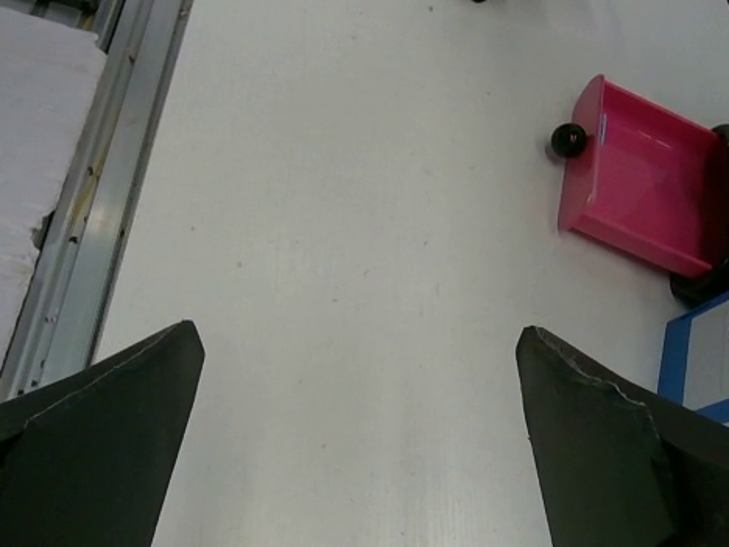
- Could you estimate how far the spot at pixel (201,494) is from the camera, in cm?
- ~32.6 cm
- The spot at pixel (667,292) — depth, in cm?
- ~51.9 cm
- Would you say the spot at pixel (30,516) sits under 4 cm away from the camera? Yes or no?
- No
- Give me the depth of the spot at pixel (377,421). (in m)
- ~0.378 m
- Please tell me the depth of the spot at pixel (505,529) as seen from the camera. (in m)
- ~0.374 m
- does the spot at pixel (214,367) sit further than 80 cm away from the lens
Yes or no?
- No
